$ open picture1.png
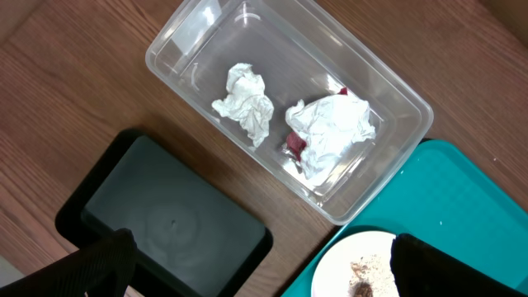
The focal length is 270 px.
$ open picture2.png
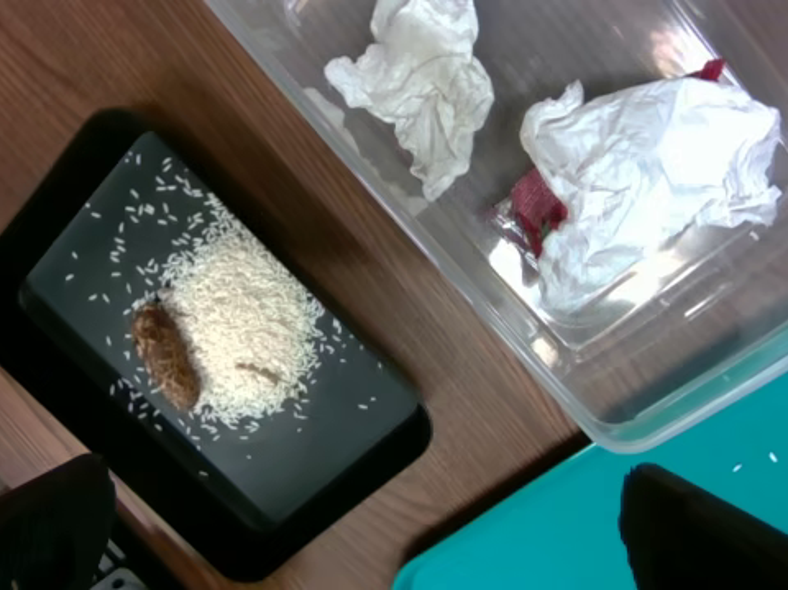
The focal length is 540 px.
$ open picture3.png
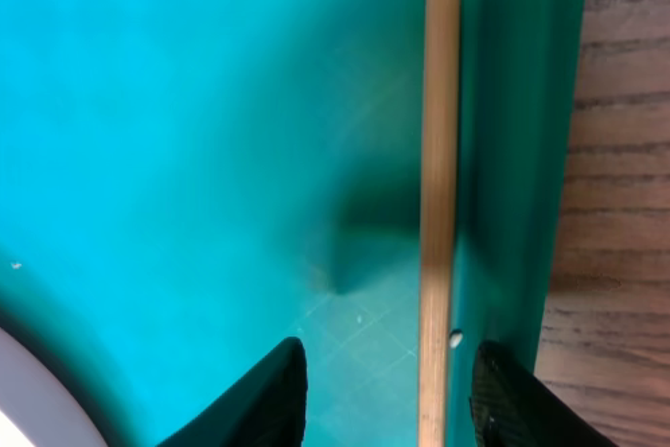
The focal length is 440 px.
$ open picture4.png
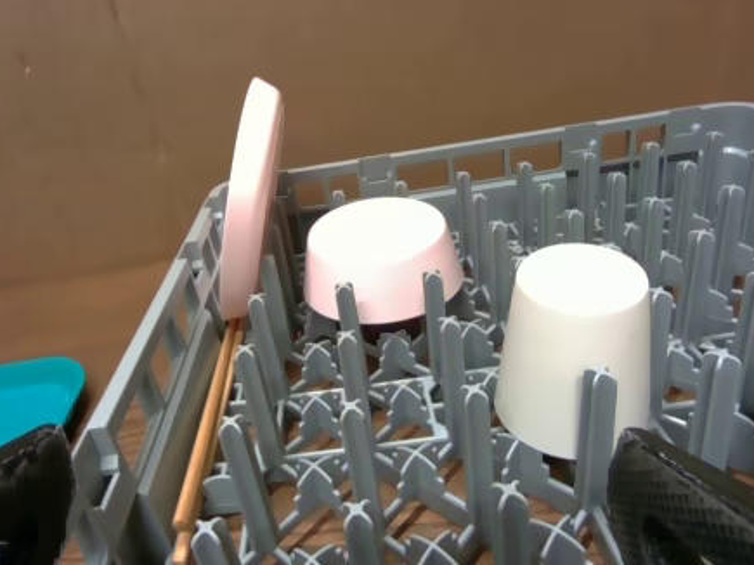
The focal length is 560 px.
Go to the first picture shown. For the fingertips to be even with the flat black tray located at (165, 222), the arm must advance 25 centimetres.
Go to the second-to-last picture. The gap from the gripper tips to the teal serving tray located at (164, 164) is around 7 centimetres.
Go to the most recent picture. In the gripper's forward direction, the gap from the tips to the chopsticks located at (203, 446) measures 16 centimetres.
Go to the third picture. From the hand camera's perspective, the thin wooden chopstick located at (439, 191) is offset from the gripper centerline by 4 centimetres up.
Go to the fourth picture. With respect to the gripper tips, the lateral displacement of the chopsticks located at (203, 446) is 8 centimetres to the left.
